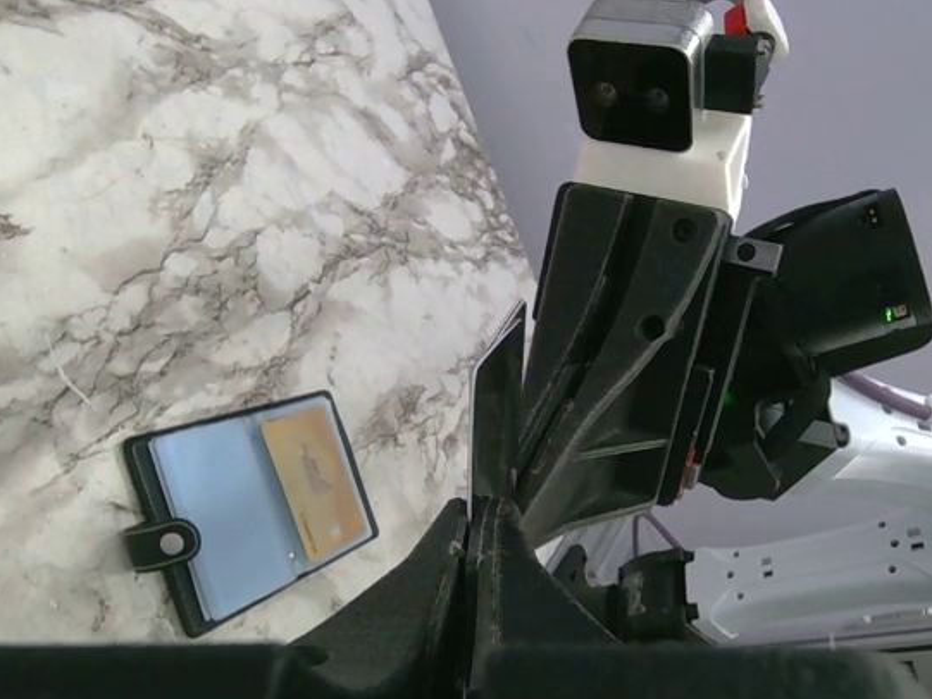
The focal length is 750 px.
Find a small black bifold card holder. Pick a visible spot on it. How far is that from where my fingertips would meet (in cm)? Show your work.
Where the fingertips would meet: pixel (475, 513), depth ≈ 14.9 cm
Small black bifold card holder: pixel (248, 481), depth ≈ 40.9 cm
Forward = object depth - fingertip depth = 40.9 - 14.9 = 26.0 cm
Right of the fingertips ≈ -13.7 cm
Down from the fingertips ≈ 1.5 cm
Total distance = √(forward² + right² + down²) = √(26.0² + (-13.7)² + 1.5²) = 29.4 cm
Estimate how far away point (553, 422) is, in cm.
21.5
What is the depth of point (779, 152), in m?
0.743
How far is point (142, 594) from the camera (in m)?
0.352
